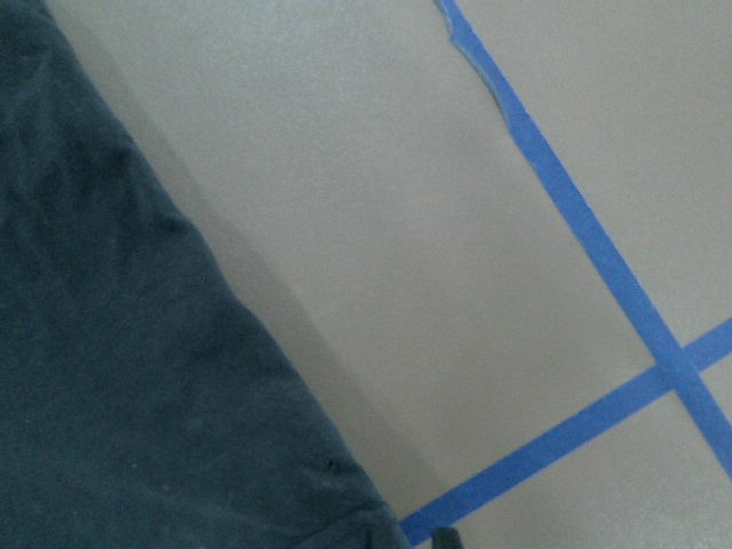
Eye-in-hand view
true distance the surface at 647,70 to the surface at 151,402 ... 21 centimetres
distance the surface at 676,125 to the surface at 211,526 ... 21 centimetres
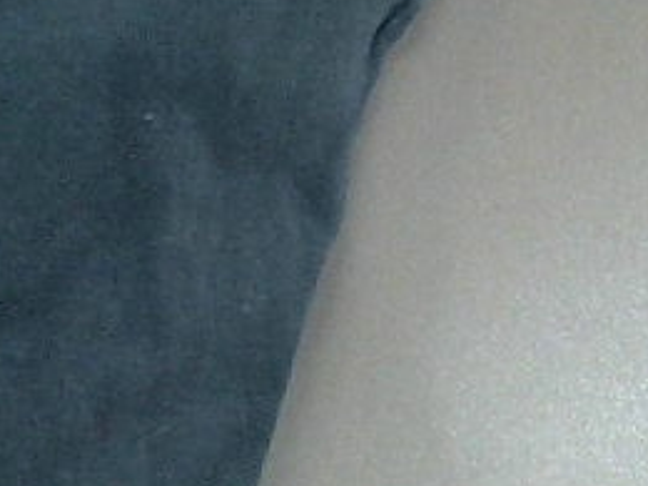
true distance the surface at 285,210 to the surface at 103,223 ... 3 centimetres
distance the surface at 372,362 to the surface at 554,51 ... 7 centimetres
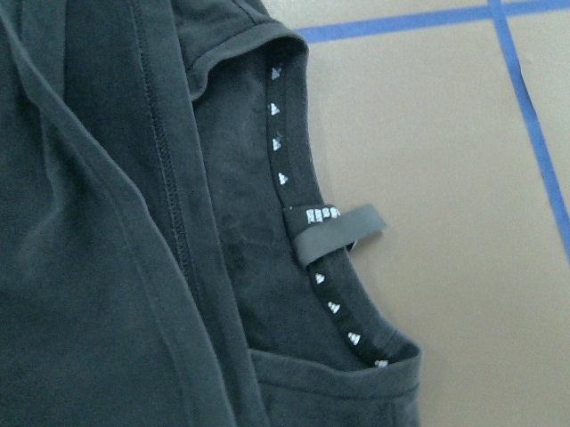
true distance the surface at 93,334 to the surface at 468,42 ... 27 centimetres
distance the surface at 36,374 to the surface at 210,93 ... 16 centimetres
